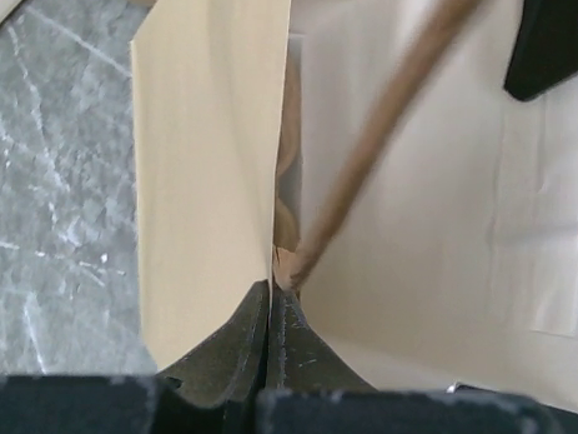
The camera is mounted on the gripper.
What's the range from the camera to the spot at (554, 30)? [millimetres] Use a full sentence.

The estimated depth of the spot at (554, 30) from the camera is 181 mm.

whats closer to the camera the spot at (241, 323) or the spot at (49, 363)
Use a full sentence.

Looking at the spot at (241, 323) and the spot at (49, 363), what sits nearer the lens is the spot at (241, 323).

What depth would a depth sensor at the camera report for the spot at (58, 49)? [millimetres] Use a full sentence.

The image puts the spot at (58, 49) at a depth of 440 mm.

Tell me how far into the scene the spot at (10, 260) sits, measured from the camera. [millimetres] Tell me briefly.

The spot at (10, 260) sits 416 mm from the camera.

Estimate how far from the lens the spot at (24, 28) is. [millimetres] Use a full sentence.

From where the picture was taken, the spot at (24, 28) is about 444 mm away.

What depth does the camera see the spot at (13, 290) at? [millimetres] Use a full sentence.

The distance from the camera to the spot at (13, 290) is 413 mm.

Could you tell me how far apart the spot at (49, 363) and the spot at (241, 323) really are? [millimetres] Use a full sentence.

The spot at (241, 323) lies at a distance from the spot at (49, 363) of about 365 mm.

